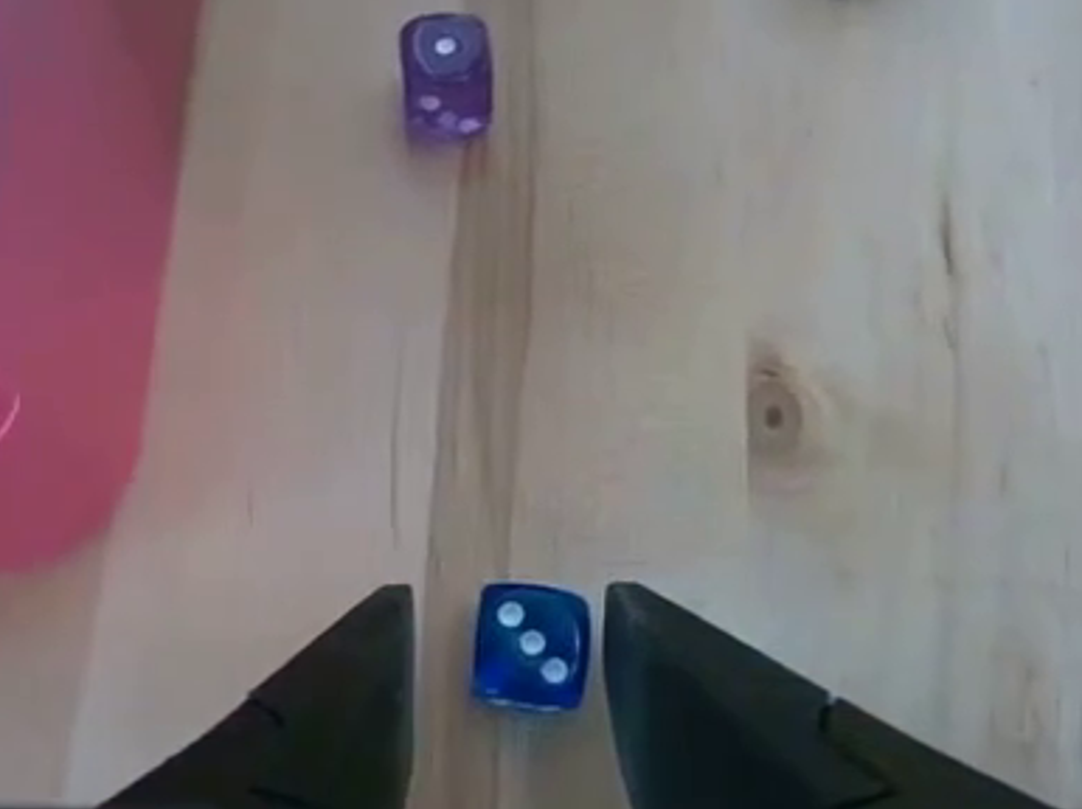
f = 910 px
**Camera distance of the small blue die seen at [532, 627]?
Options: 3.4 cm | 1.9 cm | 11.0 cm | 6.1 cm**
11.0 cm

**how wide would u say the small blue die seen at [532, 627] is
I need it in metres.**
0.014 m

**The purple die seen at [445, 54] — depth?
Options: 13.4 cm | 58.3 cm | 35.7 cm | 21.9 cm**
13.4 cm

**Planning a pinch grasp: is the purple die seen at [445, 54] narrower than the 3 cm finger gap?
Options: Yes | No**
Yes

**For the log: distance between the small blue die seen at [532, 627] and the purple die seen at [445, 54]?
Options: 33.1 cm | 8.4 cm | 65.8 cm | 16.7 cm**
8.4 cm

